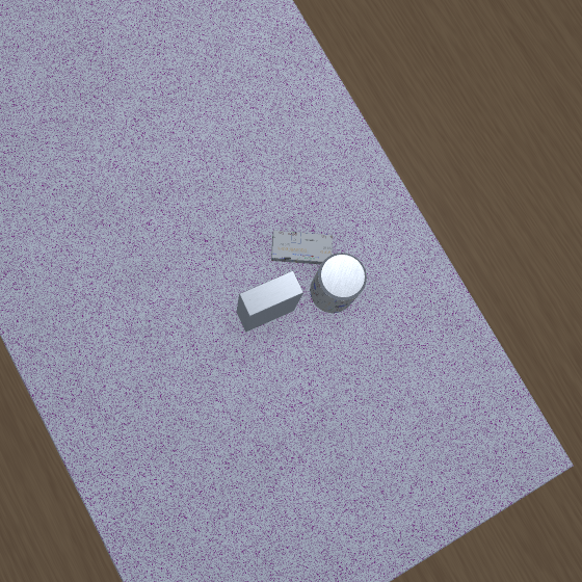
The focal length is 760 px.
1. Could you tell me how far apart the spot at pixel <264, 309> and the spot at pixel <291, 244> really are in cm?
18.7
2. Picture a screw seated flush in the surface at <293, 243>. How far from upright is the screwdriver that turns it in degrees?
0
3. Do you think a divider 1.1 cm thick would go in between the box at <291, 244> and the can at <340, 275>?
no
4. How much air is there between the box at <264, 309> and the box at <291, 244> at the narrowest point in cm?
4.9
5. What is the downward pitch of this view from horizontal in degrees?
76
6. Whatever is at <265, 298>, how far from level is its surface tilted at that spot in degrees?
0
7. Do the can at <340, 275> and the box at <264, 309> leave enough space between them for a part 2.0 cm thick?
yes
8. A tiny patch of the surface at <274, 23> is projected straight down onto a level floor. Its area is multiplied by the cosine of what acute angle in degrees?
0
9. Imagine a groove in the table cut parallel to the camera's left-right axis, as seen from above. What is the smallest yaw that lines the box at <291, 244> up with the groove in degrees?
3
